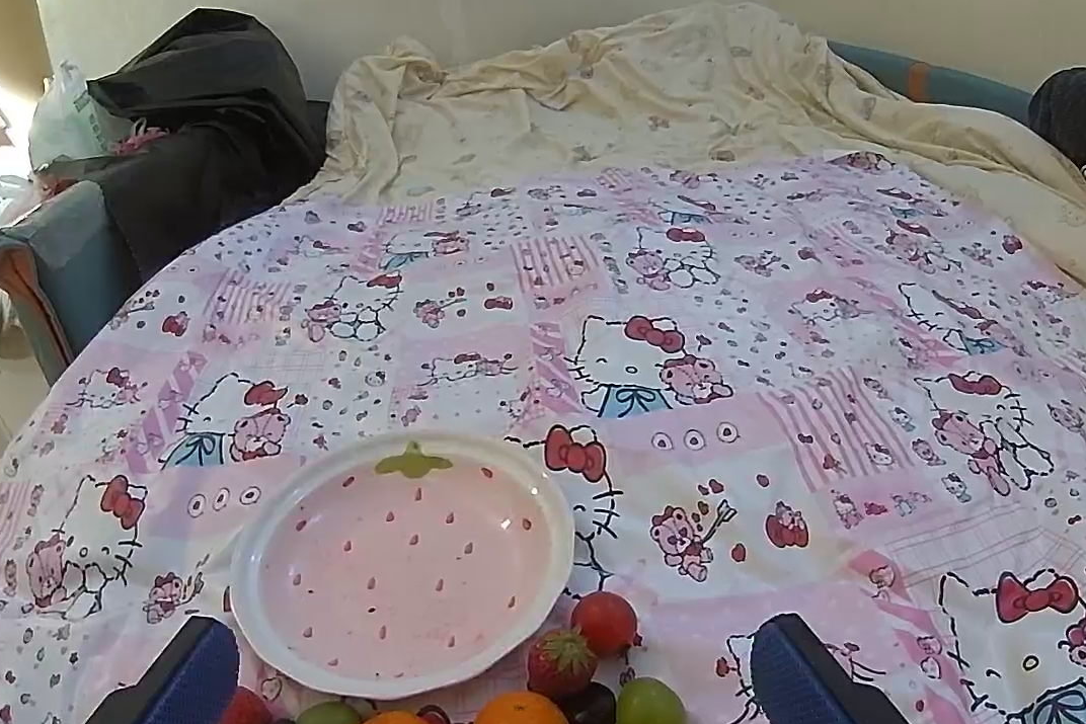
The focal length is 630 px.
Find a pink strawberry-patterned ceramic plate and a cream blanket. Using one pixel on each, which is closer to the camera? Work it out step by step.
Pink strawberry-patterned ceramic plate: pixel (409, 558), depth ≈ 37.0 cm
Cream blanket: pixel (697, 83), depth ≈ 121.4 cm
Comparison: 37.0 < 121.4
Closer: pink strawberry-patterned ceramic plate
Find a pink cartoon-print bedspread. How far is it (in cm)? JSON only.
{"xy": [809, 385], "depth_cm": 40.6}
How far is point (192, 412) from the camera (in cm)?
48.8
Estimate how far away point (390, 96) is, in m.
1.298
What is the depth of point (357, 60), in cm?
130.9
